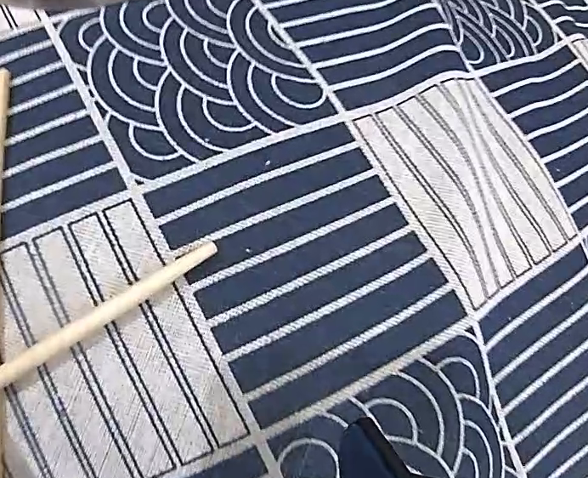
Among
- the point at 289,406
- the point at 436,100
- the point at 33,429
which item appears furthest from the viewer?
the point at 436,100

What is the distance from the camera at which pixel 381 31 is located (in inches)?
7.65

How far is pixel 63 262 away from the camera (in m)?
0.13

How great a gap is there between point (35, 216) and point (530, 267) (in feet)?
0.54

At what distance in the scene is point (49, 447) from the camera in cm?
11.2

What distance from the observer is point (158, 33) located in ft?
0.54

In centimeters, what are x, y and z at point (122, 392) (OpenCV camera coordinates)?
(-4.2, 3.9, 12.3)

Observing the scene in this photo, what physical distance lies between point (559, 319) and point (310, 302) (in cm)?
9.7

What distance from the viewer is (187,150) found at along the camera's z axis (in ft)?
0.50

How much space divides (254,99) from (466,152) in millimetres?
78

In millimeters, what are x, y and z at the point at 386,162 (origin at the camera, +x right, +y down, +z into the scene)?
(31, -25, 171)

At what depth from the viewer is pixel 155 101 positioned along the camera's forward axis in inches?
6.11

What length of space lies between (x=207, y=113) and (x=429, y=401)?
0.11m

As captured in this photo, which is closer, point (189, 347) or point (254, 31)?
point (189, 347)

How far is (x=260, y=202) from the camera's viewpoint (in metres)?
0.15

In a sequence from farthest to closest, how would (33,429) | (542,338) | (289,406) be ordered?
(542,338) → (289,406) → (33,429)

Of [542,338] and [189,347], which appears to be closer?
[189,347]

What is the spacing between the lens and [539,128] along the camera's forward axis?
0.20 meters

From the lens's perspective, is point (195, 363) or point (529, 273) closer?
point (195, 363)

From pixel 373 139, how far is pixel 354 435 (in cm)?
9.9

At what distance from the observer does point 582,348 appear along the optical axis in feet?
0.56

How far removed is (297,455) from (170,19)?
146 millimetres

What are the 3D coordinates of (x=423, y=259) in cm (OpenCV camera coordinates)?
(4.1, 0.6, 16.1)
